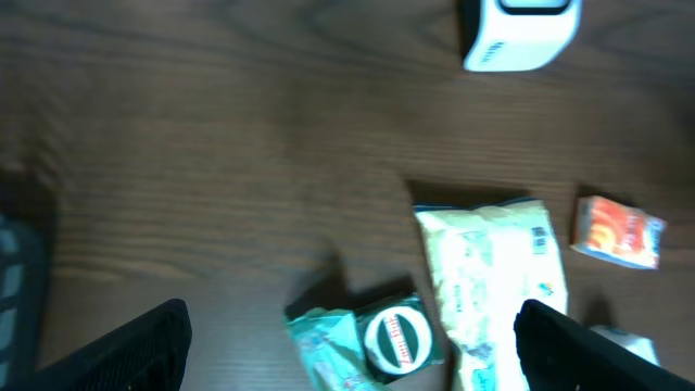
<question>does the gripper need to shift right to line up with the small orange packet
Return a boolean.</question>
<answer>true</answer>
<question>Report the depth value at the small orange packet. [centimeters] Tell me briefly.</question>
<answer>32.0 cm, roughly.</answer>
